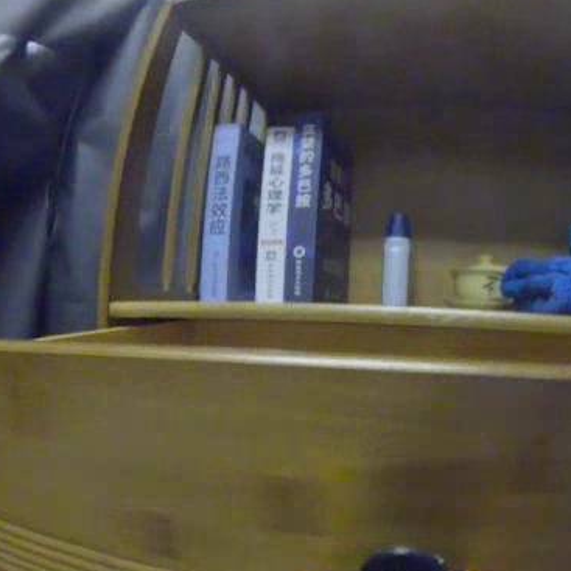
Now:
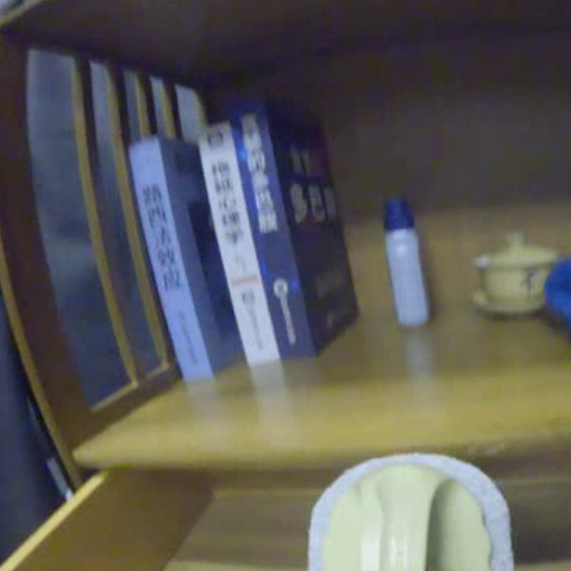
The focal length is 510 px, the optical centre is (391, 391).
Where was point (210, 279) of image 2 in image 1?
[244, 238]
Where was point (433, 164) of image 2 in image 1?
[432, 199]
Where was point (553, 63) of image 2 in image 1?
[541, 135]
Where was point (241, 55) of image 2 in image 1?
[307, 86]
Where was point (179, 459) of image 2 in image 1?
[200, 310]
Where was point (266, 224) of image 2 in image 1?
[301, 203]
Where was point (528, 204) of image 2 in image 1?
[497, 242]
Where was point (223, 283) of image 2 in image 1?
[253, 242]
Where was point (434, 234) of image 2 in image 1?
[421, 251]
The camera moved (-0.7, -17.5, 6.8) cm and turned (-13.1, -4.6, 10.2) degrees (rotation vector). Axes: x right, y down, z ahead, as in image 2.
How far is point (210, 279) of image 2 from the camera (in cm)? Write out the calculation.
In image 1: (244, 238)
Lens distortion: too large to triangulate
Depth ≈ 42.3 cm
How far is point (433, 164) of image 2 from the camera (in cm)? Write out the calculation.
In image 1: (432, 199)
Lens distortion: too large to triangulate
Depth ≈ 50.5 cm
